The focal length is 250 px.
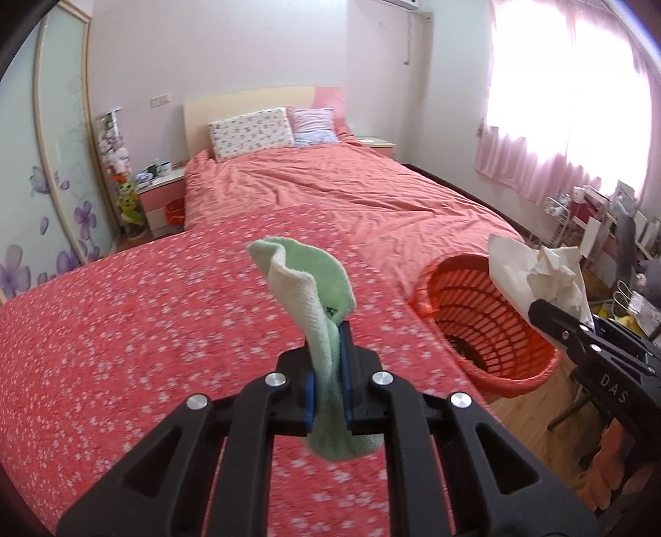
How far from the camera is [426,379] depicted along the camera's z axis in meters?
0.238

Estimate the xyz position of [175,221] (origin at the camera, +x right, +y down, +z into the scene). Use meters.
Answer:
(-1.112, -0.349, 1.580)

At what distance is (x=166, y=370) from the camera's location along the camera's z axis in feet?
0.755

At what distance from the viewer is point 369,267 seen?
1.246 feet

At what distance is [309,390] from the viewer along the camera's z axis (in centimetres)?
7.6

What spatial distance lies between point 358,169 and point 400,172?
286 mm

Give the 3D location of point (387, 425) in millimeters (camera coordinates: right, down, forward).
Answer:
(17, 45, 62)

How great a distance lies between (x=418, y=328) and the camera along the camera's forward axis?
0.956 feet

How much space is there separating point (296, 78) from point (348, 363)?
250.4cm

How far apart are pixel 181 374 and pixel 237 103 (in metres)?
2.173

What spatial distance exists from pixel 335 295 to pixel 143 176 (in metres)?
2.140

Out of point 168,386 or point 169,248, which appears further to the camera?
point 169,248

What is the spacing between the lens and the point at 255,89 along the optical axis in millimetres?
1696

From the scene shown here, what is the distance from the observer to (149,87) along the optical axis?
1254 millimetres

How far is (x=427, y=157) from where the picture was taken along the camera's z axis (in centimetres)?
271.7

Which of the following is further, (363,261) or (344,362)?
(363,261)

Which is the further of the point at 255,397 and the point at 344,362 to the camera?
the point at 344,362

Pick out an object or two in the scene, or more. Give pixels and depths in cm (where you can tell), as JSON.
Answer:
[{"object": "green-and-white sock", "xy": [314, 289]}, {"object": "flower-printed red bedspread", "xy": [145, 331], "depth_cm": 26.6}]
